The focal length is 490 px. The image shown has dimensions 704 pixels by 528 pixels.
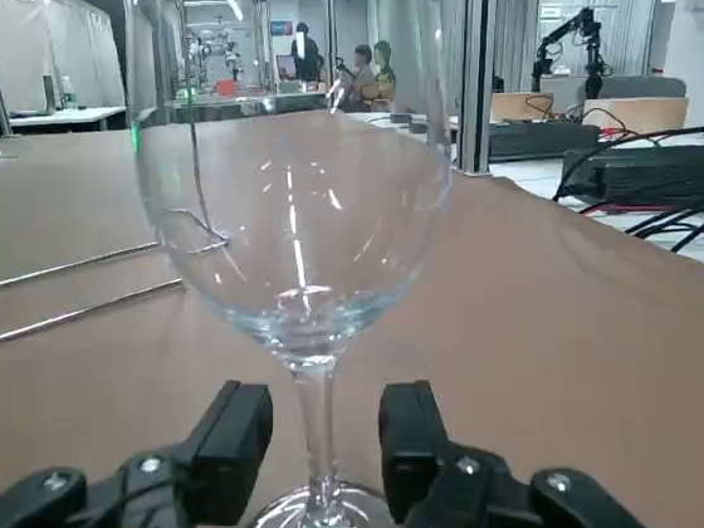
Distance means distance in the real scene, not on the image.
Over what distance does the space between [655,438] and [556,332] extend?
0.334 feet

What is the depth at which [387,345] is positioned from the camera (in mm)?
318

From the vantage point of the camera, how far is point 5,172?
38.73 inches

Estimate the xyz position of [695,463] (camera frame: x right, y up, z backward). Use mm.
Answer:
(152, -88, -212)

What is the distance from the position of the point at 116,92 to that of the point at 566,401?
19.851ft

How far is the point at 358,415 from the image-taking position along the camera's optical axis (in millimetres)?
253

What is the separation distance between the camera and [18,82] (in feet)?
12.176

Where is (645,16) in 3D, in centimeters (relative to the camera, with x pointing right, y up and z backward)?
(294.2, 247.9, -477.3)

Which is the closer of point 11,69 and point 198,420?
point 198,420

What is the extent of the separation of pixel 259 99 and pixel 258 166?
1.3cm

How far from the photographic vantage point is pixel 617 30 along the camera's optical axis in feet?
16.382

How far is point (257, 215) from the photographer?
0.103 metres

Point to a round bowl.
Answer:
(289, 242)

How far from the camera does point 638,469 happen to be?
0.210 meters

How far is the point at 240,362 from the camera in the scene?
0.305m

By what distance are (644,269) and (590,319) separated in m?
0.117

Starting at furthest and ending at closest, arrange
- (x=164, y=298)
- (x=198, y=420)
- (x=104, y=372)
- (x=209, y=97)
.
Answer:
(x=164, y=298) > (x=104, y=372) > (x=198, y=420) > (x=209, y=97)

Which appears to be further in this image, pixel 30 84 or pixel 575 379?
pixel 30 84
